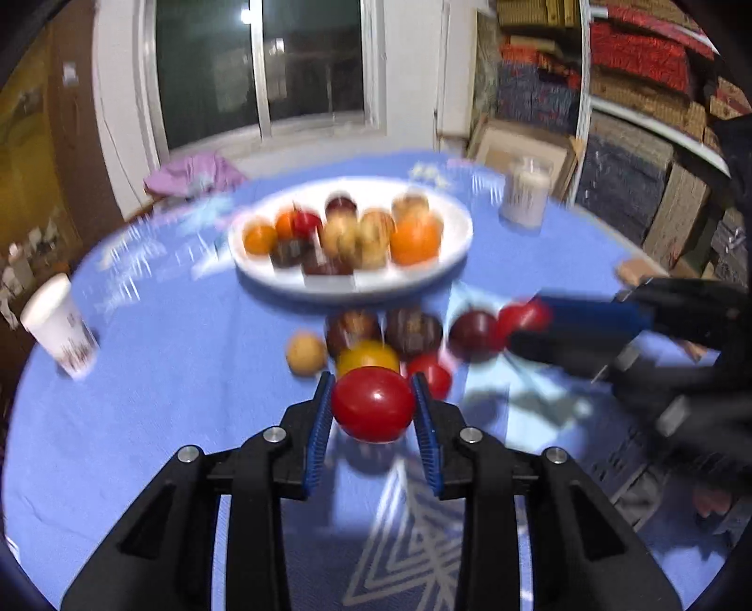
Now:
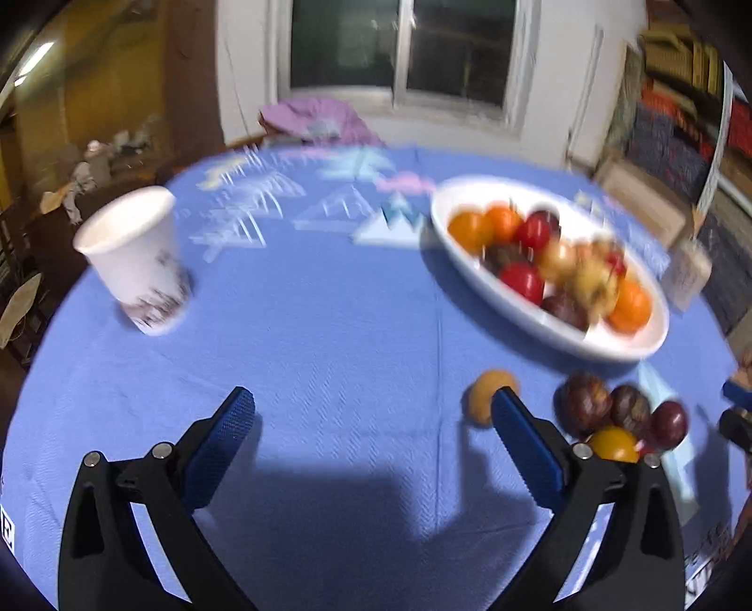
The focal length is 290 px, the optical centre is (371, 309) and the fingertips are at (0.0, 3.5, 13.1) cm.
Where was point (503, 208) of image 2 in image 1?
[287, 211]
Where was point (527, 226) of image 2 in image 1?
[295, 219]
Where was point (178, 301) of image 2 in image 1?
[87, 348]
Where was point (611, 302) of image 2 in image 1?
[381, 245]
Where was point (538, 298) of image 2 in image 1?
[312, 268]
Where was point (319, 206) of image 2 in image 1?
[174, 257]
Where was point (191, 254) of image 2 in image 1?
[96, 318]
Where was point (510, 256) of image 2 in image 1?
[283, 246]
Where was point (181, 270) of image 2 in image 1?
[87, 327]
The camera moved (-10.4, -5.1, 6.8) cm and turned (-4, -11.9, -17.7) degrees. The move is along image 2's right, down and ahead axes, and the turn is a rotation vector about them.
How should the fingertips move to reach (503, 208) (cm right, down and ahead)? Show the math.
Match in image 1: (287, 211)
Lens distortion: too large to triangulate
Depth ≈ 21.5 cm
Right of the camera ≈ 11.1 cm
Down from the camera ≈ -8.5 cm
Offset = (right, down, depth) − fingertips = (11.1, -8.5, 21.5) − (0.0, 3.5, 13.1) = (11.1, -12.0, 8.4) cm
If I closed now, would that point be between the fingertips? no
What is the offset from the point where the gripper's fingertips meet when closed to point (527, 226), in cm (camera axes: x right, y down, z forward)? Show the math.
Match in image 1: (295, 219)
Lens distortion: too large to triangulate
Depth ≈ 19.0 cm
Right of the camera ≈ 11.8 cm
Down from the camera ≈ -6.3 cm
Offset = (right, down, depth) − fingertips = (11.8, -6.3, 19.0) − (0.0, 3.5, 13.1) = (11.8, -9.8, 5.9) cm
If I closed now, would that point be between the fingertips? no
